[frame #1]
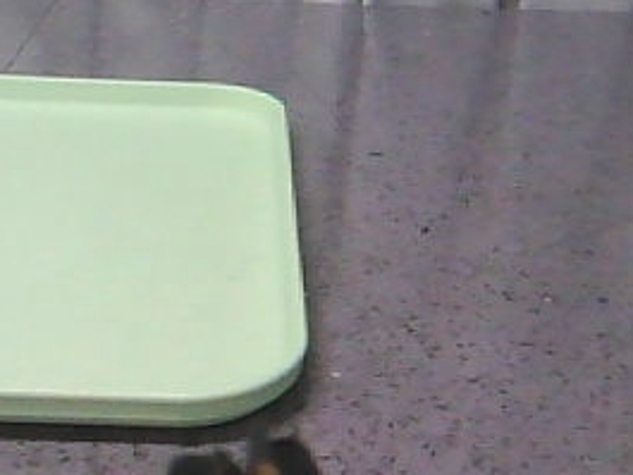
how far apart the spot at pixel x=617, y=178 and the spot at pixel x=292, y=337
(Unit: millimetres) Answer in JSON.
{"result_mm": 209}
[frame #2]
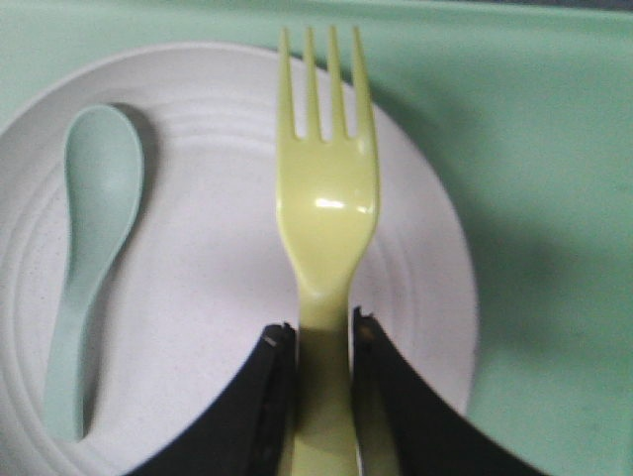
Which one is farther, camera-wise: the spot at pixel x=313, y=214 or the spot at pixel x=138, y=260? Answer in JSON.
{"result": "spot at pixel x=138, y=260"}
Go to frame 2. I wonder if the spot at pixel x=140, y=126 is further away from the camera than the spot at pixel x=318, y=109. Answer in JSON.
{"result": true}
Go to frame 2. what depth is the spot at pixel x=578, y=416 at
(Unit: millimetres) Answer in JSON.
{"result_mm": 212}
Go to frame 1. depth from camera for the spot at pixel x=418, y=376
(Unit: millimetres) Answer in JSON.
{"result_mm": 331}
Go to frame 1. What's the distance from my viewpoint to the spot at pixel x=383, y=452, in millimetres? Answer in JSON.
{"result_mm": 295}
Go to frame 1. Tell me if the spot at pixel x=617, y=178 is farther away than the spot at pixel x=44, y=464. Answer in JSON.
{"result": true}
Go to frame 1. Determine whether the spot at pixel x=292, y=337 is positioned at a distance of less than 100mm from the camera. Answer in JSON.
{"result": false}
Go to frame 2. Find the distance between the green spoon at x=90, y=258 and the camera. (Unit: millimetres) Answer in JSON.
{"result_mm": 211}
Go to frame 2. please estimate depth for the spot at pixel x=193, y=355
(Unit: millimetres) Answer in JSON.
{"result_mm": 219}
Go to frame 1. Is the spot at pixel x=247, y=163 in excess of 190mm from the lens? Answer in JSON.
{"result": true}
